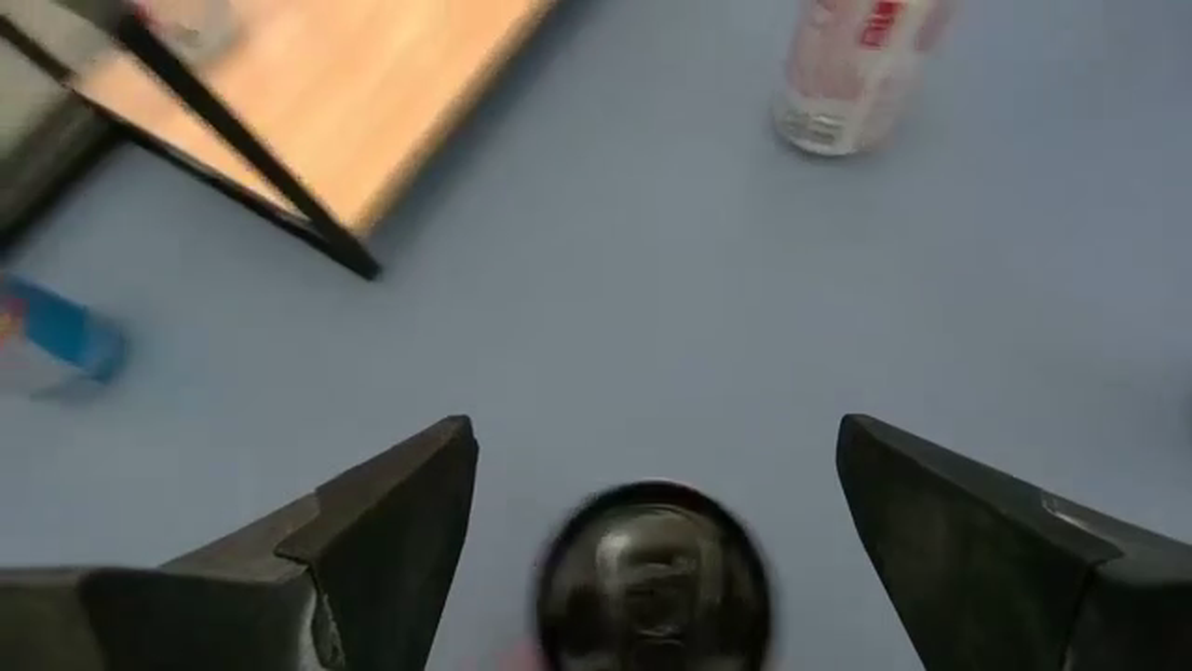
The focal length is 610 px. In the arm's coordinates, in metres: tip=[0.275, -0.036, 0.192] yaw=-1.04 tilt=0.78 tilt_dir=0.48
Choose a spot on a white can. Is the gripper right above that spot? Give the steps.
White can: at (863, 43)
Spot straight below the gripper: (634, 491)
Error right in the picture ≈ 0.116 m
Error up in the picture ≈ 0.216 m
Picture right, in the arm's axes = (cos(yaw), sin(yaw)) = (cos(-1.04), sin(-1.04)) = (0.506, -0.862)
Picture up, in the arm's axes = (-sin(yaw), cos(yaw)) = (0.862, 0.506)
Move = error right × picture right + error up × picture up = 0.116 × (0.506, -0.862) + 0.216 × (0.862, 0.506) = (0.245, 0.009) m
Target = tip + move = (0.275, -0.036) + (0.245, 0.009) = (0.520, -0.027) m
Length of the move = √(0.245² + 0.009²) = 0.245 m
Lined up (within 0.02 m)? 0.245 ≥ 0.02, so no
